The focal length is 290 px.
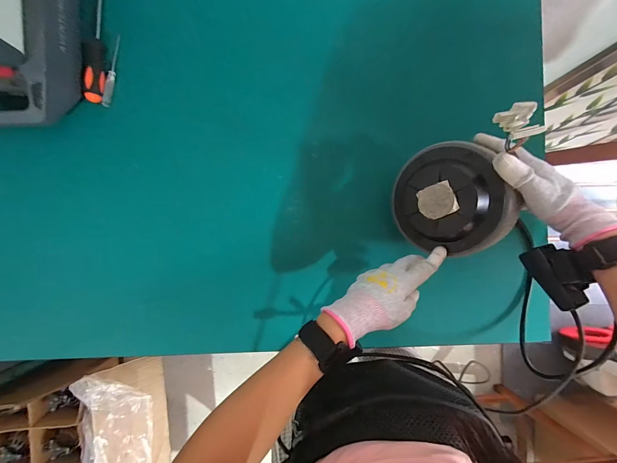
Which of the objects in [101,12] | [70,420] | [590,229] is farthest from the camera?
[70,420]

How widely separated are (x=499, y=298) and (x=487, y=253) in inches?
3.03

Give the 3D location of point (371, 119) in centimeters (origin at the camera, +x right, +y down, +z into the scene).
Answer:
(10.6, -18.8, 49.1)

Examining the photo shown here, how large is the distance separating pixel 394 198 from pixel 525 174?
0.501 ft

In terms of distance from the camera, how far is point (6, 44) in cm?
34.5

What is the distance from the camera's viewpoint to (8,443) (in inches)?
31.92

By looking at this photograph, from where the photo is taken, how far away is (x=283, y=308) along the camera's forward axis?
460 millimetres

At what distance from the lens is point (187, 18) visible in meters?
0.456

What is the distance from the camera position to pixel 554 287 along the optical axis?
30.5cm

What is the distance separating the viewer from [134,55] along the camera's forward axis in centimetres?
45.5

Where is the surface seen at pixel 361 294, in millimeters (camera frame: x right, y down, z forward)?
(59, 71, 328)

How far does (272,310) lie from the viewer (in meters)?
0.458

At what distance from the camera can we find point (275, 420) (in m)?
0.278

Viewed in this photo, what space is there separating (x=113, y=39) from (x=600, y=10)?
2.908 ft

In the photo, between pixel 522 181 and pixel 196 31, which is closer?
pixel 522 181

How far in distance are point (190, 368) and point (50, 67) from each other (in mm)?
1086

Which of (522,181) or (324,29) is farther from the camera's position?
(324,29)

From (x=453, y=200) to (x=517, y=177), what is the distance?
65 millimetres

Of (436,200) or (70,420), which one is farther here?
(70,420)

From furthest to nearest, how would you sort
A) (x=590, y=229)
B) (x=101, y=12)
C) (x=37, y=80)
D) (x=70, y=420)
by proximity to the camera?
(x=70, y=420) > (x=101, y=12) > (x=37, y=80) > (x=590, y=229)

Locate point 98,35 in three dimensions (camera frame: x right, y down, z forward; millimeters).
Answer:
(-314, -293, 437)

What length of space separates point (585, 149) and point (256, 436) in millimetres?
1330

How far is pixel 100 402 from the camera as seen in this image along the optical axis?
2.497 ft
